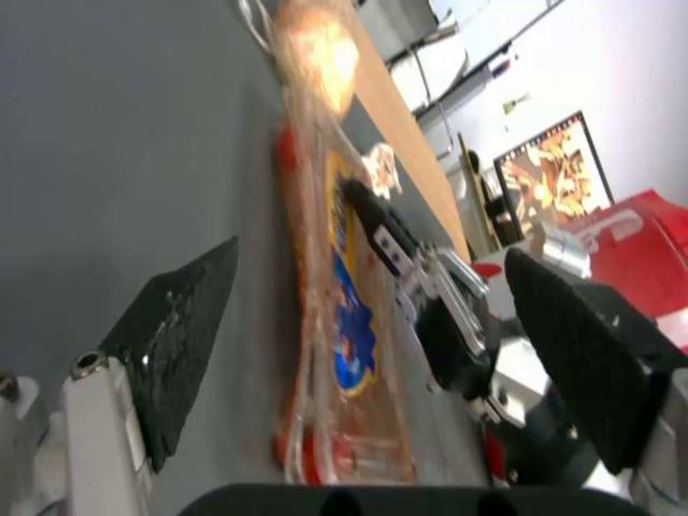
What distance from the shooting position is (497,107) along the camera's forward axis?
3.378 m

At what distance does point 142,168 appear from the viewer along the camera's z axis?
0.155 meters

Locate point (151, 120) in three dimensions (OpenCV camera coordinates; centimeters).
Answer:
(-9.3, -5.0, 16.7)

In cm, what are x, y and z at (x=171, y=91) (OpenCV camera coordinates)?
(-9.1, -6.7, 18.3)

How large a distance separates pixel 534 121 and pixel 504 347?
154.11 inches

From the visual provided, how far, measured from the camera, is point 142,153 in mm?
156

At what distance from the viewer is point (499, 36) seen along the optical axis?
2979 mm

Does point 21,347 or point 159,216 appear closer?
point 21,347

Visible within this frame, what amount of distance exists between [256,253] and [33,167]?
10.2 centimetres

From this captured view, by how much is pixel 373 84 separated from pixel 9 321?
54.1 cm

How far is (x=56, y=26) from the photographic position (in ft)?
0.461

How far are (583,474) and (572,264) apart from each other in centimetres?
9.1

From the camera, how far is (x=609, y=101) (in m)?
3.319

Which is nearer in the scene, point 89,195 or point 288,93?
point 89,195

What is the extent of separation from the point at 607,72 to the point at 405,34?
1878 mm

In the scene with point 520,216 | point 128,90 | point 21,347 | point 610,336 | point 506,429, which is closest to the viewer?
point 610,336

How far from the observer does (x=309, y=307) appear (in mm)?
177

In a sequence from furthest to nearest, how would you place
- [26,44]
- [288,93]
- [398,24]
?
[398,24], [288,93], [26,44]

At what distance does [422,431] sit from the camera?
31.8 cm

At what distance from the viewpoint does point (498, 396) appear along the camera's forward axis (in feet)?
0.669

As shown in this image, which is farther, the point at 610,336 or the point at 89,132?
the point at 89,132

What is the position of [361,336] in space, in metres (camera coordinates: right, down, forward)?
(0.011, 0.036, 0.214)

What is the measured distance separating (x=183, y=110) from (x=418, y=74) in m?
2.353
